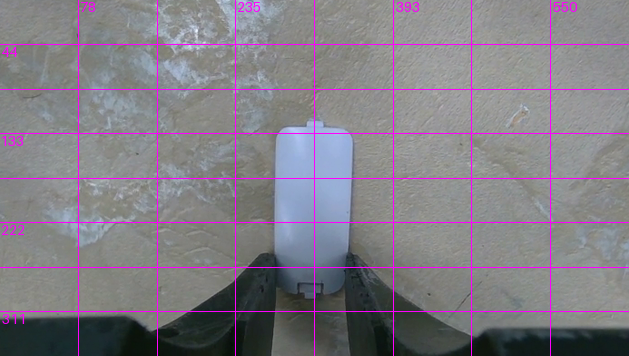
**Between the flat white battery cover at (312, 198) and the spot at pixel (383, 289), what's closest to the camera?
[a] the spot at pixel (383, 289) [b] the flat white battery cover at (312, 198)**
a

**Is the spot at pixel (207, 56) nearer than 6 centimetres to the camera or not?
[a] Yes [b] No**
b

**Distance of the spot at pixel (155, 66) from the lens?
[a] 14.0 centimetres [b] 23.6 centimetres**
a

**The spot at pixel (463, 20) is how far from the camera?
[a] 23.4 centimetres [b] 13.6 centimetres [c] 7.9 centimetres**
b

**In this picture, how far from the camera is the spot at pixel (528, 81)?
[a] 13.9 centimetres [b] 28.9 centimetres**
a

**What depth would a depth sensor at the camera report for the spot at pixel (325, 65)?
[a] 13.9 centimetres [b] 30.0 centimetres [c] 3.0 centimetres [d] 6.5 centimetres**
a

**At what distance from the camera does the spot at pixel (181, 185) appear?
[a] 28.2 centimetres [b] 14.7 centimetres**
b

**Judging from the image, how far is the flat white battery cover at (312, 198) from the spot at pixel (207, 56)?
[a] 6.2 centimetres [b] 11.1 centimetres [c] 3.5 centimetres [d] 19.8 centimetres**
a

